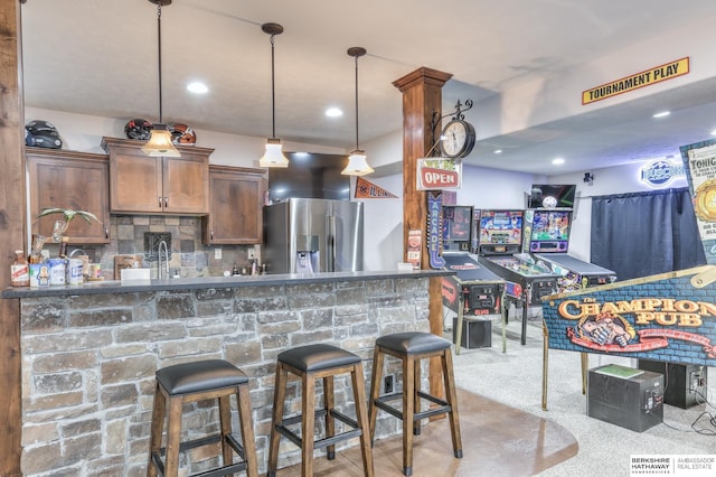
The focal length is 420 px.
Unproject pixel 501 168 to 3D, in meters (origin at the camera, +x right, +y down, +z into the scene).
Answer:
(2.38, -1.16, 7.04)

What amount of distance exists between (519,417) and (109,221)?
4.34 meters

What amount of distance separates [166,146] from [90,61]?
1.16 metres

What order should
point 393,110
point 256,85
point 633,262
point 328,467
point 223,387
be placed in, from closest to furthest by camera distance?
point 223,387, point 328,467, point 256,85, point 393,110, point 633,262

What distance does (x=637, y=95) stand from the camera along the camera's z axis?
302 centimetres

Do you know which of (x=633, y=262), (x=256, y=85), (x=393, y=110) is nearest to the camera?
(x=256, y=85)

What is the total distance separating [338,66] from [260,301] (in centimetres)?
203

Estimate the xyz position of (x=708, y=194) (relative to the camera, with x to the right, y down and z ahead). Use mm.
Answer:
(1976, -249, 2395)

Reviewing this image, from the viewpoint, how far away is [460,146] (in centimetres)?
296

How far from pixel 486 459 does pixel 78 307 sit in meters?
2.36

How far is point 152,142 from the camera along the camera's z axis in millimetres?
2764

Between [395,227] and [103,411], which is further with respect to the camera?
[395,227]

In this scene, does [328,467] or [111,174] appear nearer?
[328,467]

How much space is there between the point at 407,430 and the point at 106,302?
1.69 metres

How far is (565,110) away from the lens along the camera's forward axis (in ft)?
11.4

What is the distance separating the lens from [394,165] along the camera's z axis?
551 cm

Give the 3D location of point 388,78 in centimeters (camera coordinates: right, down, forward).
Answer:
(26, -136, 363)

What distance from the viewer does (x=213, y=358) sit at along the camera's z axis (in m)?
2.27

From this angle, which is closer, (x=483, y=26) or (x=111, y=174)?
(x=483, y=26)

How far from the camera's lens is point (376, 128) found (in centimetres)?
521

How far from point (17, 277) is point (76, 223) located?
9.19ft

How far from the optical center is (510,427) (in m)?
3.00

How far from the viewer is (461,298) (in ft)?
16.0
